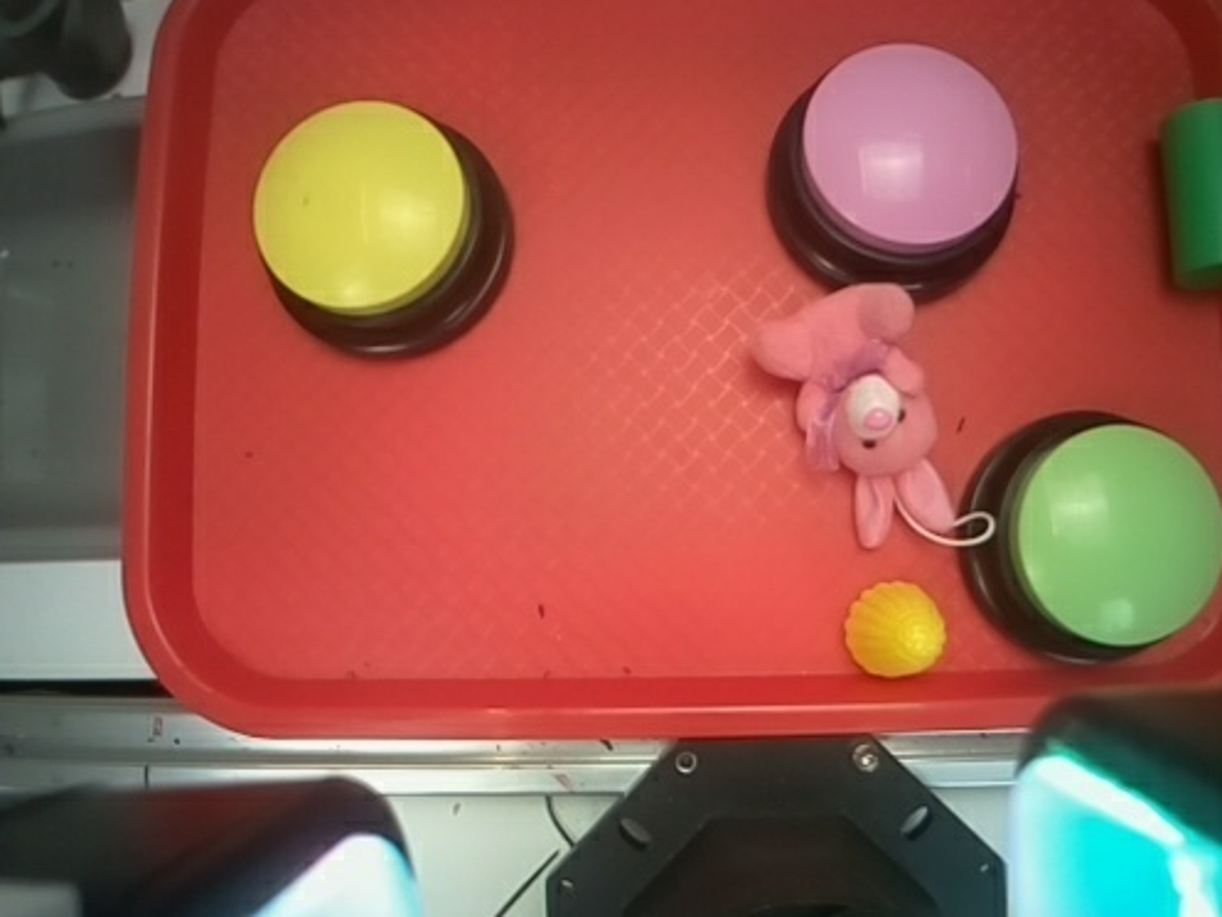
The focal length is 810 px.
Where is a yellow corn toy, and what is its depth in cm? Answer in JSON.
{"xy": [891, 630], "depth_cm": 29.5}
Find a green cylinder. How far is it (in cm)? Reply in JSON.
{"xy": [1213, 190], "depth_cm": 29.8}
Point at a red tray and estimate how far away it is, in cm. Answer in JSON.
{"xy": [711, 704], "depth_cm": 29.6}
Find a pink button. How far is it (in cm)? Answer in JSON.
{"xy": [901, 158], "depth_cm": 28.8}
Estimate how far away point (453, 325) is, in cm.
30.7
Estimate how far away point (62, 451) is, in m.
0.33
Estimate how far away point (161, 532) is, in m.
0.30
